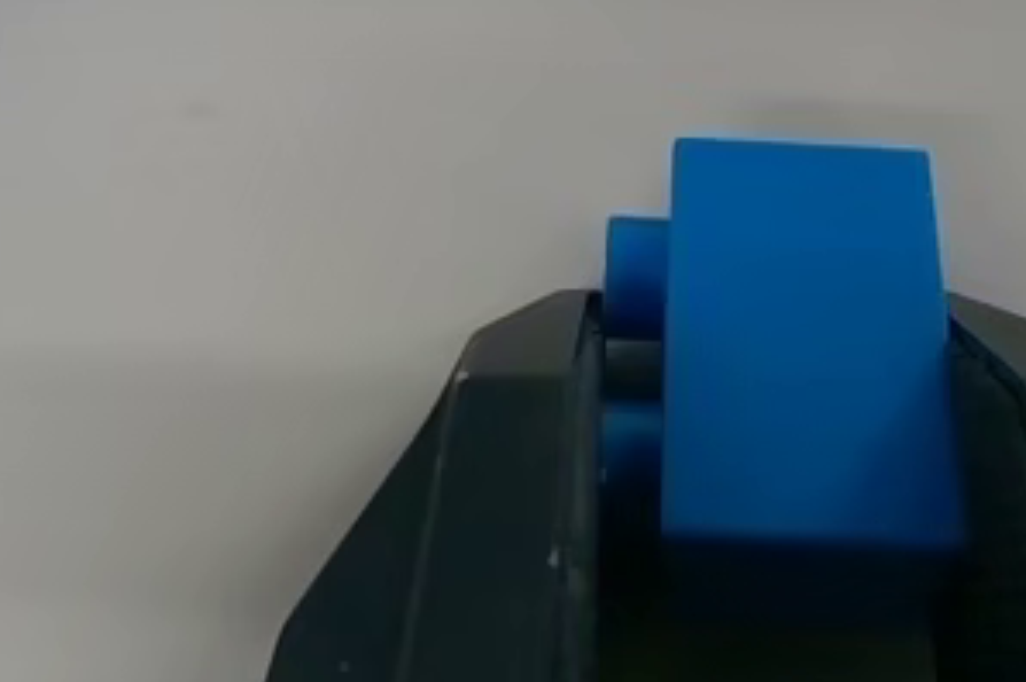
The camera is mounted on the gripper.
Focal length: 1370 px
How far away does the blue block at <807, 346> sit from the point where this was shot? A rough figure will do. ~3 inches.
